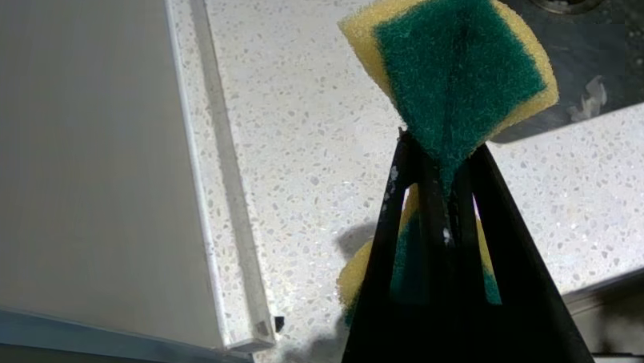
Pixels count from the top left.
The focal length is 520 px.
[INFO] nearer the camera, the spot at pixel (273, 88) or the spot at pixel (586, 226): the spot at pixel (586, 226)
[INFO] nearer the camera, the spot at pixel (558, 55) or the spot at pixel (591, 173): the spot at pixel (591, 173)
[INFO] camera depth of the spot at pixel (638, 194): 0.264 m
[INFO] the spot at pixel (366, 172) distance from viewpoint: 0.295 m
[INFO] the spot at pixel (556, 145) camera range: 0.285 m
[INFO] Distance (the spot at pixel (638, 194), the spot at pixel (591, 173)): 0.027 m
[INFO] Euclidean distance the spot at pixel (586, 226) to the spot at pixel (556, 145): 0.051 m
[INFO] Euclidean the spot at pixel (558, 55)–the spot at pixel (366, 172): 0.393 m
